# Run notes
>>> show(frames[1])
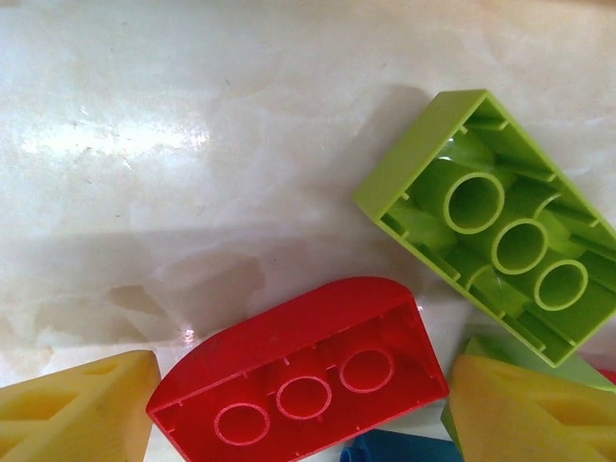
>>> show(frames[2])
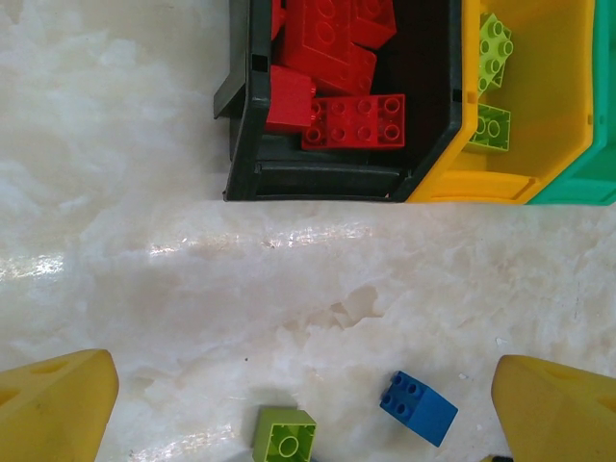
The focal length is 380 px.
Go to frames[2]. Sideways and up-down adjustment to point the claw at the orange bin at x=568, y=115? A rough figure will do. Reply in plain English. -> 18 centimeters right and 3 centimeters up in the end effector's frame.
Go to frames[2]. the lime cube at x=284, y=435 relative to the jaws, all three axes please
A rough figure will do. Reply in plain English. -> About 1 centimeter left, 14 centimeters down and 9 centimeters forward.
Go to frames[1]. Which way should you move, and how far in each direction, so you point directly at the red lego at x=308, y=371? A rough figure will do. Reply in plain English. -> 0 centimeters right and 1 centimeter up, then it's aligned.
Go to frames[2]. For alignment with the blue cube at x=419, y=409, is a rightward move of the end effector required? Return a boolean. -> True
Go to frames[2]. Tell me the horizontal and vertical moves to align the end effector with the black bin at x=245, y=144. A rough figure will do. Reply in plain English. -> Shift 3 centimeters left and 3 centimeters up.
